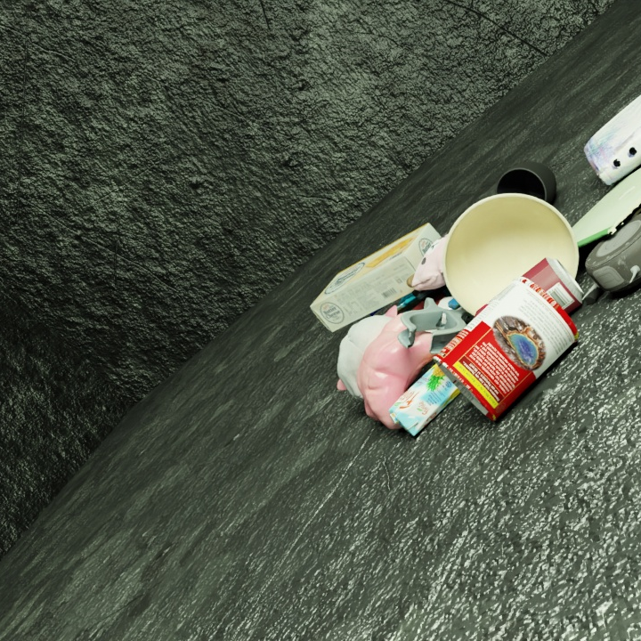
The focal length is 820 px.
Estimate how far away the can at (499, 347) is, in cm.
79.7
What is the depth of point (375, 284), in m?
1.210
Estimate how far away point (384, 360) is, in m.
0.985
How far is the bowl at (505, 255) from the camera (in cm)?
93.3
